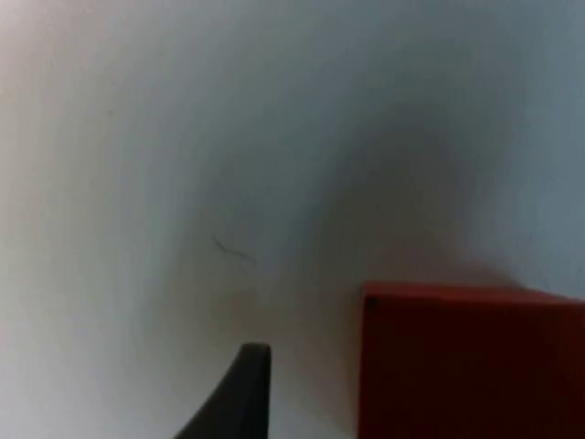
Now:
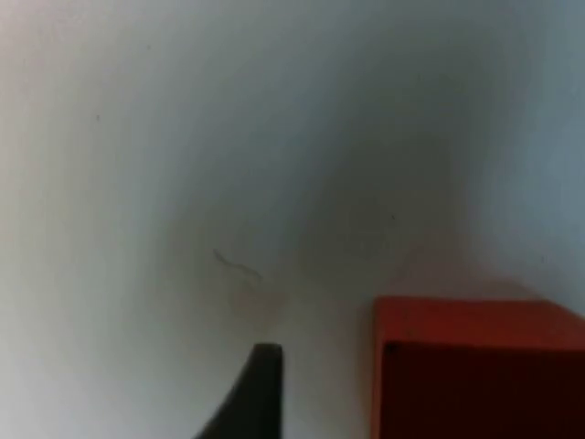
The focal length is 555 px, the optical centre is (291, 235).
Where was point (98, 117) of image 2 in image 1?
[108, 112]
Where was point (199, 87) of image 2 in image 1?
[202, 85]
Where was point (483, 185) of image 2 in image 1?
[462, 175]
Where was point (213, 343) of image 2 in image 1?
[208, 324]
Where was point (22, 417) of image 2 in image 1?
[21, 397]
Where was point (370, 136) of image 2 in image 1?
[358, 131]
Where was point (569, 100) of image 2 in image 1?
[539, 99]
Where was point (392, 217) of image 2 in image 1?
[378, 205]
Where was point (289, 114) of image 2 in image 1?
[284, 110]
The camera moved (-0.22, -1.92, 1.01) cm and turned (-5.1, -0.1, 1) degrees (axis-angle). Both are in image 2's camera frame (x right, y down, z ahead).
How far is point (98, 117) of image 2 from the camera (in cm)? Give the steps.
Same point in image 1: (108, 112)
Lens distortion: small
Corrected for the turn = (108, 112) rotated by (5.1, 0.1, -1) degrees = (102, 62)
Shift in y = 62 - 117 = -55 px
Pixels from centre = 62 - 235 = -173 px
Depth = (focal length * move down - pixels from centre * move ahead) / shift = (555 * (-1.92) - (-173) * 1.01) / (-55) = (-1065.6 - (-174.73)) / (-55) = -890.87 / (-55) = 16.2 cm
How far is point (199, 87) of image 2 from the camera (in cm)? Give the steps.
Same point in image 1: (202, 85)
Lens distortion: small
Corrected for the turn = (202, 85) rotated by (5.1, 0.1, -1) degrees = (197, 32)
Shift in y = 32 - 87 = -55 px
Pixels from centre = 32 - 235 = -203 px
Depth = (focal length * move down - pixels from centre * move ahead) / shift = (555 * (-1.92) - (-203) * 1.01) / (-55) = (-1065.6 - (-205.03)) / (-55) = -860.57 / (-55) = 15.6 cm
